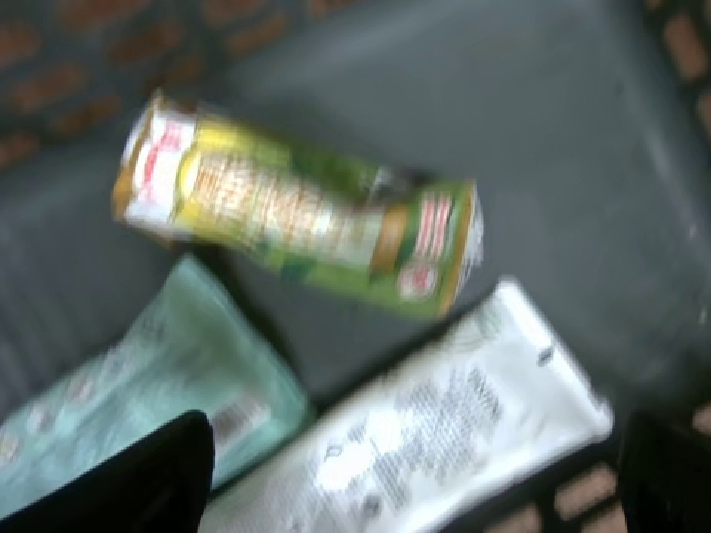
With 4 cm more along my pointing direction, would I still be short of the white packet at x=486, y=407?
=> yes
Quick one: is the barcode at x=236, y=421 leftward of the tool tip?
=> yes
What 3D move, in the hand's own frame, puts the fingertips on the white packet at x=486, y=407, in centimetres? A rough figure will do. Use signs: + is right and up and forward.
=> 3, -7, 8
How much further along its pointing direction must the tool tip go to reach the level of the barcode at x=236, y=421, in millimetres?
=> 78
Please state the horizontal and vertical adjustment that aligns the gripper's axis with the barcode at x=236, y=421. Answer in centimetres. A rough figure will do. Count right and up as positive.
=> -7, -7
